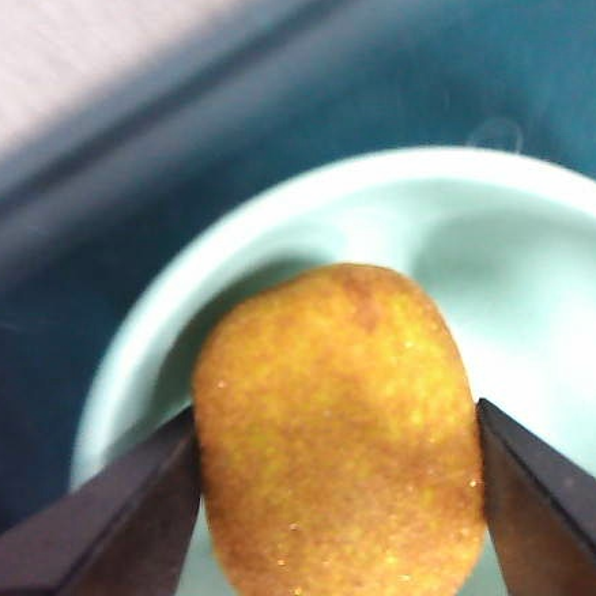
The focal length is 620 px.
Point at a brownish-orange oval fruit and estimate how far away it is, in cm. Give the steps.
Position in the image: (339, 432)
Edges: (201, 454), (476, 419)
Span in the image = √((476 − 201)² + (454 − 419)²) = 277 px
Actual span ≈ 4.8 cm
Depth = focal length × actual span / span in the image = 620 × 4.8 / 277 = 10.7 cm
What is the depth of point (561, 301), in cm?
13.5
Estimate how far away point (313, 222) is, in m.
0.119
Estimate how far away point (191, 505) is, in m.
0.109
